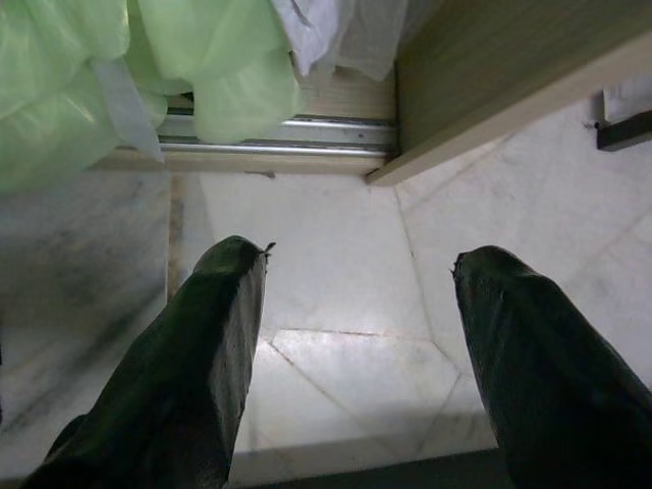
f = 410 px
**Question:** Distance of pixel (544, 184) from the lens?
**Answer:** 31.7 inches from the camera.

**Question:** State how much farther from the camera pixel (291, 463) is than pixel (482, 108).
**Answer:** Roughly 11.0 inches farther from the camera.

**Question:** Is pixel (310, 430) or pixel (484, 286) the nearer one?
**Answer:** Pixel (484, 286) is nearer the lens.

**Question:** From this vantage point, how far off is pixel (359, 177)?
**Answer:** It's 27.5 inches away.

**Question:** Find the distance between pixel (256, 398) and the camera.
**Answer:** About 24.5 inches from the camera.

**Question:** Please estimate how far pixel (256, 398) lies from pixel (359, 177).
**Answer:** It's about 15.1 inches.

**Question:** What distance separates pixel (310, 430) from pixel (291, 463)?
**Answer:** Somewhere around 2.2 inches.

